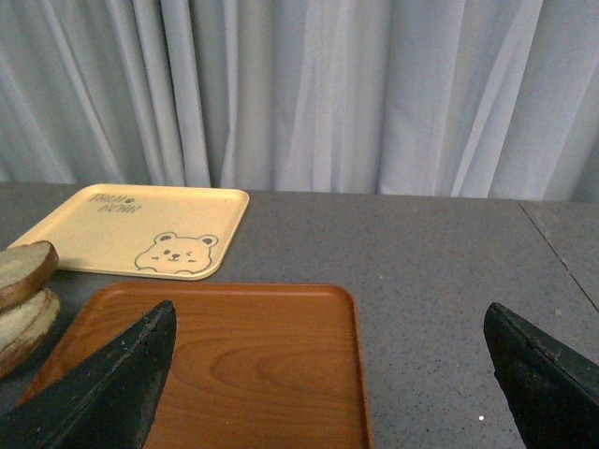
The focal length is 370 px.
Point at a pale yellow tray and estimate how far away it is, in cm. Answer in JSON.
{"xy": [146, 231], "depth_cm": 56.9}
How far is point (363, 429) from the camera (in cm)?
31.2
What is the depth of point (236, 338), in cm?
39.5
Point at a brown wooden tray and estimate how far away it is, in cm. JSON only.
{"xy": [267, 374], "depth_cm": 35.8}
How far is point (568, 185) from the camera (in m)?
0.63
